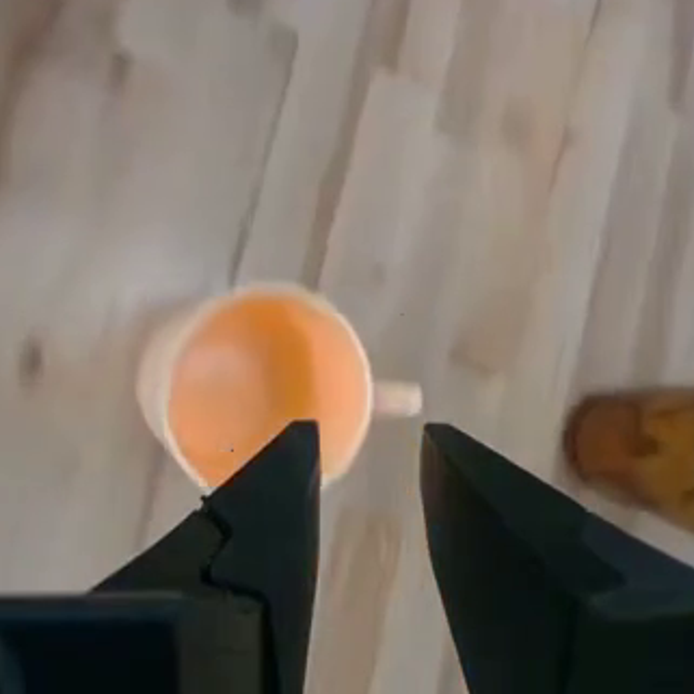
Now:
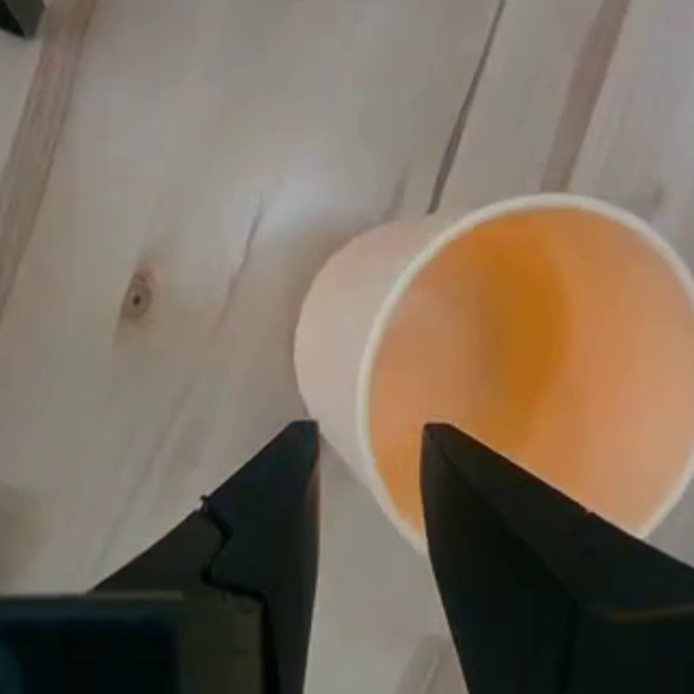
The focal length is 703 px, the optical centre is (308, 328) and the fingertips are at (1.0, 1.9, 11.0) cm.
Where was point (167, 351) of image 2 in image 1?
[53, 398]
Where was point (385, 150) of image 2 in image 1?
[195, 253]
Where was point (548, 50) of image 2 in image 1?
[300, 184]
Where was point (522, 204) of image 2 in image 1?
[252, 289]
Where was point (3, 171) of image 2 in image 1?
out of view
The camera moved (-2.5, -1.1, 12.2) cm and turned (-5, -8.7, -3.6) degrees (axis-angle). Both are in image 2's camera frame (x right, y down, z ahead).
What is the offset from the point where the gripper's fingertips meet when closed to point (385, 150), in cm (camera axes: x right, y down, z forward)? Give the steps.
Same point in image 1: (195, 253)
Lens distortion: small
Without the rotation = (195, 253) rotated by (5, 8.7, 3.6) degrees = (309, 188)
Parallax in x = 309 - 385 = -76 px
Pixels from centre = 309 - 308 = 1 px
Depth = (focal length × move right - pixels from centre × move ahead) / parallax = (703 × (-2.5) - 1 × 12.2) / (-76) = (-1757.5 - 12.2) / (-76) = -1769.7 / (-76) = 23.3 cm
Right of the camera = (x - centre x) × depth / focal length = (385 - 308) × 23.3 / 703 = 2.6 cm
Down from the camera = (y - centre y) × depth / focal length = (150 - 328) × 23.3 / 703 = -5.9 cm
From the fingertips = (right, down, depth) - fingertips = (2.6, -5.9, 23.3) - (1.0, 1.9, 11.0) = (1.6, -7.8, 12.3) cm
Would the fingertips close on that exact spot? no
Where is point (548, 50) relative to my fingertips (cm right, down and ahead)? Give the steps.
Same point in image 1: (300, 184)
Lens distortion: small
Without the rotation = (300, 184) rotated by (5, 8.7, 3.6) degrees = (420, 120)
Parallax in x = 420 - 548 = -128 px
Pixels from centre = 420 - 308 = 112 px
Depth = (focal length × move right - pixels from centre × move ahead) / parallax = (703 × (-2.5) - 112 × 12.2) / (-128) = (-1757.5 - 1366.4) / (-128) = -3123.9 / (-128) = 24.4 cm
Right of the camera = (x - centre x) × depth / focal length = (548 - 308) × 24.4 / 703 = 8.3 cm
Down from the camera = (y - centre y) × depth / focal length = (50 - 328) × 24.4 / 703 = -9.6 cm
From the fingertips = (right, down, depth) - fingertips = (8.3, -9.6, 24.4) - (1.0, 1.9, 11.0) = (7.3, -11.5, 13.4) cm
Would the fingertips close on that exact spot? no
